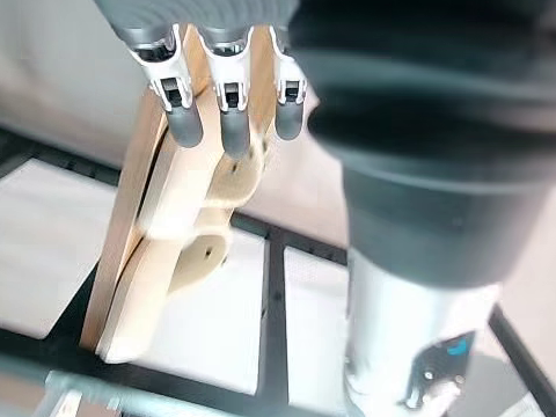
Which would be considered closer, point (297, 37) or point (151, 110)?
point (297, 37)

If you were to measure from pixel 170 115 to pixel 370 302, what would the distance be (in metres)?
0.105

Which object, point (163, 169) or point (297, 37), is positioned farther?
point (163, 169)

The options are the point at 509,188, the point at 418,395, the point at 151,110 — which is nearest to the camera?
the point at 509,188

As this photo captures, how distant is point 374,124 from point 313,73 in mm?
13

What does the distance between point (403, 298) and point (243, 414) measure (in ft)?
0.825

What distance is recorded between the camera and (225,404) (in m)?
0.265

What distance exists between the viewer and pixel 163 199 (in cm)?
19.6

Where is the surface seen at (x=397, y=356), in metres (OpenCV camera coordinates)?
(0.023, 0.029, 0.071)

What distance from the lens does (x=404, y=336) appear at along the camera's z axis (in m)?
0.067

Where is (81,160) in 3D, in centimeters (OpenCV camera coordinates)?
(-25.6, -6.3, 44.1)

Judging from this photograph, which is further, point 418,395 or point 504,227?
point 418,395

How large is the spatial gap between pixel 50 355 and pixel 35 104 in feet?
1.049

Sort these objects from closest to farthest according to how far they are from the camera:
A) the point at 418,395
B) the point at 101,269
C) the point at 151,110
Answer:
the point at 418,395 → the point at 151,110 → the point at 101,269

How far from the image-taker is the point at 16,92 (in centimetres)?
40.0

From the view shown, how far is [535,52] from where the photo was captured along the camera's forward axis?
43 mm

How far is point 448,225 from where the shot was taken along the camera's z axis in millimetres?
52

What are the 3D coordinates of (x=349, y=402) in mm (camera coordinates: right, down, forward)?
(18, 50, 93)

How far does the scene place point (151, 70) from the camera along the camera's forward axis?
0.102 metres

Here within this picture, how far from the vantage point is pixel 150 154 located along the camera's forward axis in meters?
0.182

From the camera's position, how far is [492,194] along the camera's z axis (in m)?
0.049

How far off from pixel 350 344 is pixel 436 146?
0.164 feet
